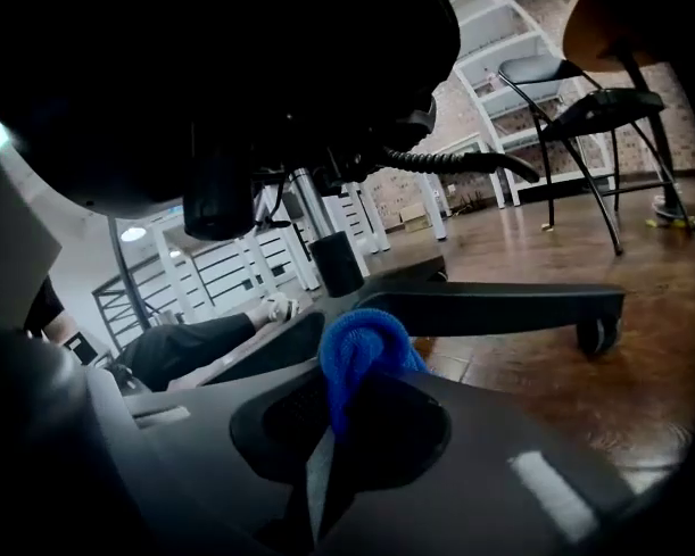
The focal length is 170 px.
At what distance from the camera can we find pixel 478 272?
44.9 centimetres

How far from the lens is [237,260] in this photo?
196.1cm

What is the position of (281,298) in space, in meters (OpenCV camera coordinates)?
(-0.262, 0.082, 0.654)

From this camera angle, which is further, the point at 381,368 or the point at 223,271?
the point at 223,271

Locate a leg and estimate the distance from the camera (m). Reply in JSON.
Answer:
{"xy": [489, 308], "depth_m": 0.135}

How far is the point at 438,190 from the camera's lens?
2.04m

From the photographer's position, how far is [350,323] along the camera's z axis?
3.45 inches

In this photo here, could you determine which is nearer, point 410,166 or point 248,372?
point 410,166

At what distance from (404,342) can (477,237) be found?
984mm

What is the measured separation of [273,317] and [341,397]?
22.62 inches

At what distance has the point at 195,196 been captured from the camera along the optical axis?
10.5 cm

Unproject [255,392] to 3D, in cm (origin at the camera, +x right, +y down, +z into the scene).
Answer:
(-3.7, 4.7, 5.7)

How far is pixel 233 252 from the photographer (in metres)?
1.93

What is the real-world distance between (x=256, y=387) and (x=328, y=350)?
3.7 cm

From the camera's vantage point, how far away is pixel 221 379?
0.672ft

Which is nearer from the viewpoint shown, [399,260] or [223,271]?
[399,260]

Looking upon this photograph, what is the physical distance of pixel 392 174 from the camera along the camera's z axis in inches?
99.99

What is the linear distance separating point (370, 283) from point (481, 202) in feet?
8.05

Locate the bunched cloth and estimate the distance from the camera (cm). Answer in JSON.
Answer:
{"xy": [364, 345], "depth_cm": 8.6}
